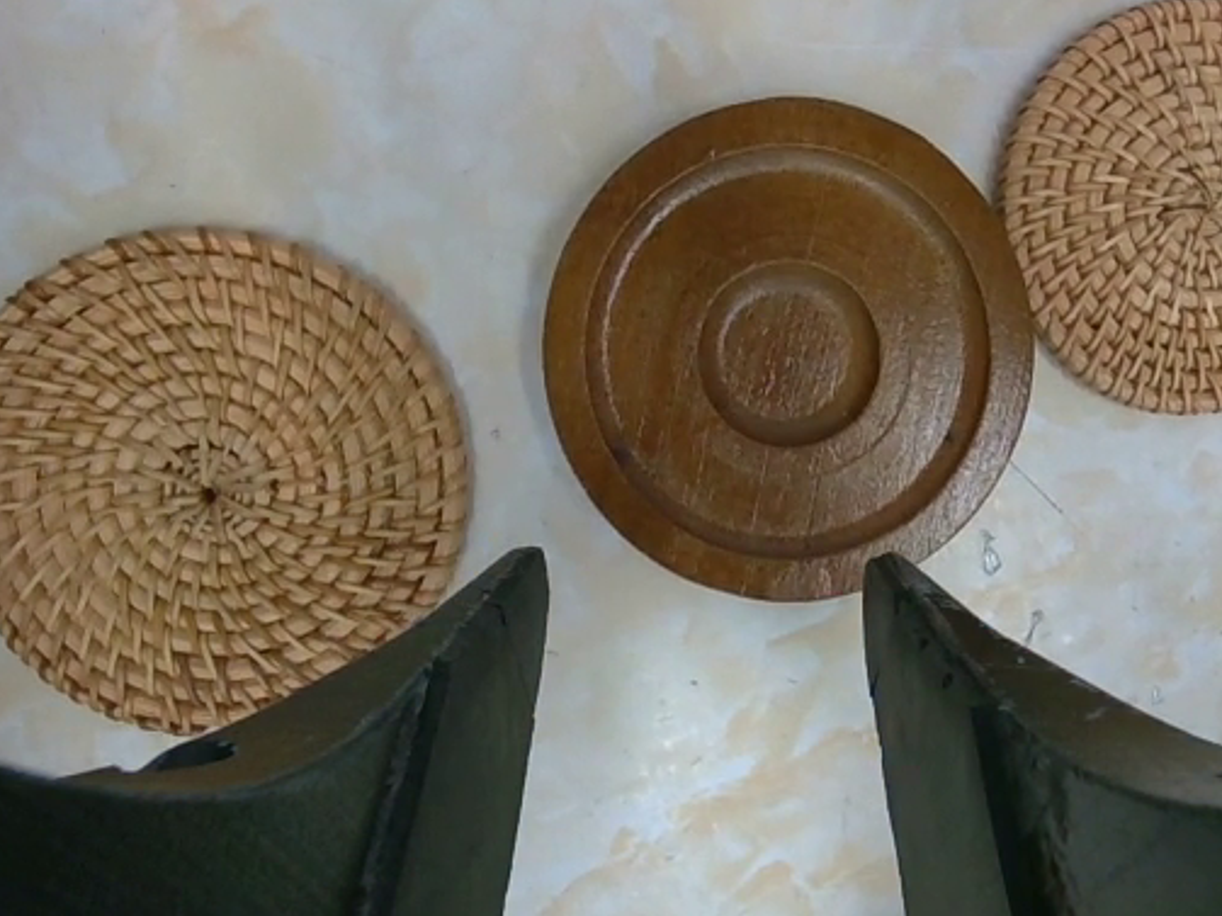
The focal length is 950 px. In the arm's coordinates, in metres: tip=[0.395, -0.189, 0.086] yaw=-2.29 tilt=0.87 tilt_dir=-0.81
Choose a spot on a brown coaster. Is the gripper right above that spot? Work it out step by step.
Brown coaster: pixel (788, 355)
Where the gripper would land: (682, 543)
Gap right in the image ≈ 0.023 m
Gap up in the image ≈ 0.042 m
Image right, in the arm's axes = (cos(yaw), sin(yaw)) = (cos(-2.29), sin(-2.29)) = (-0.659, -0.752)
Image up, in the arm's axes = (-sin(yaw), cos(yaw)) = (0.752, -0.659)
Move = gap right × image right + gap up × image up = 0.023 × (-0.659, -0.752) + 0.042 × (0.752, -0.659) = (0.016, -0.045) m
New position = tip + move = (0.395, -0.189) + (0.016, -0.045) = (0.411, -0.234) m
Length of the move = √(0.016² + (-0.045)²) = 0.048 m
Lined up (within 0.02 m)? 0.048 ≥ 0.02, so no
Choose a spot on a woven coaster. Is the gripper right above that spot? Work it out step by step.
Woven coaster: pixel (205, 460)
Where the gripper would land: (682, 543)
Gap right in the image ≈ -0.102 m
Gap up in the image ≈ 0.019 m
Image right, in the arm's axes = (cos(yaw), sin(yaw)) = (cos(-2.29), sin(-2.29)) = (-0.659, -0.752)
Image up, in the arm's axes = (-sin(yaw), cos(yaw)) = (0.752, -0.659)
Move = gap right × image right + gap up × image up = -0.102 × (-0.659, -0.752) + 0.019 × (0.752, -0.659) = (0.082, 0.064) m
New position = tip + move = (0.395, -0.189) + (0.082, 0.064) = (0.477, -0.125) m
Length of the move = √(0.082² + 0.064²) = 0.104 m
Lined up (within 0.02 m)? 0.104 ≥ 0.02, so no
